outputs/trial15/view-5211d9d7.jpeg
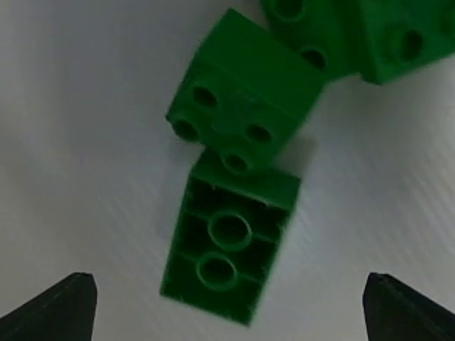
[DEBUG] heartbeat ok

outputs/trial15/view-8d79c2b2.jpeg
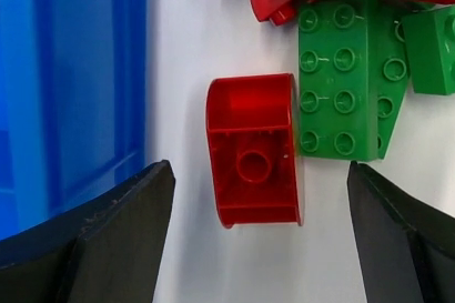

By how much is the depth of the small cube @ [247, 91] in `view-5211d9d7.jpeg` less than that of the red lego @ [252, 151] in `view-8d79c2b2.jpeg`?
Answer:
28 mm
